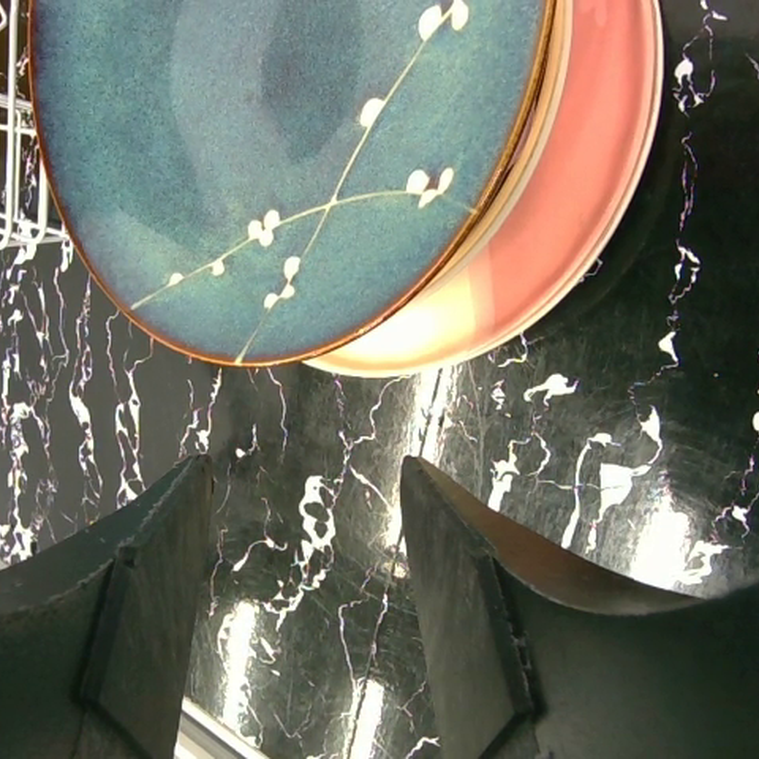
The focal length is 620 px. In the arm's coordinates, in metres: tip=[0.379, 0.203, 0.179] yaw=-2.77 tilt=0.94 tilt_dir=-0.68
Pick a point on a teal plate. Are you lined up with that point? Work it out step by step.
Teal plate: pixel (271, 166)
Spot straight below the gripper: (510, 398)
Error right in the picture ≈ -0.057 m
Error up in the picture ≈ 0.092 m
Picture right, in the arm's axes = (cos(yaw), sin(yaw)) = (cos(-2.77), sin(-2.77)) = (-0.932, -0.363)
Picture up, in the arm's axes = (-sin(yaw), cos(yaw)) = (0.363, -0.932)
Move = error right · picture right + error up · picture up = -0.057 · (-0.932, -0.363) + 0.092 · (0.363, -0.932) = (0.087, -0.065) m
Target = tip + move = (0.379, 0.203) + (0.087, -0.065) = (0.466, 0.138) m
Distance to move = √(0.087² + (-0.065)²) = 0.109 m
Lined up (within 0.02 m)? 0.109 ≥ 0.02, so no
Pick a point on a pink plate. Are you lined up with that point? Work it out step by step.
Pink plate: pixel (560, 228)
Spot straight below the gripper: (510, 398)
Error right in the picture ≈ 0.032 m
Error up in the picture ≈ 0.068 m
Picture right, in the arm's axes = (cos(yaw), sin(yaw)) = (cos(-2.77), sin(-2.77)) = (-0.932, -0.363)
Picture up, in the arm's axes = (-sin(yaw), cos(yaw)) = (0.363, -0.932)
Move = error right · picture right + error up · picture up = 0.032 · (-0.932, -0.363) + 0.068 · (0.363, -0.932) = (-0.005, -0.075) m
Target = tip + move = (0.379, 0.203) + (-0.005, -0.075) = (0.374, 0.128) m
Distance to move = √((-0.005)² + (-0.075)²) = 0.075 m
Lined up (within 0.02 m)? 0.075 ≥ 0.02, so no
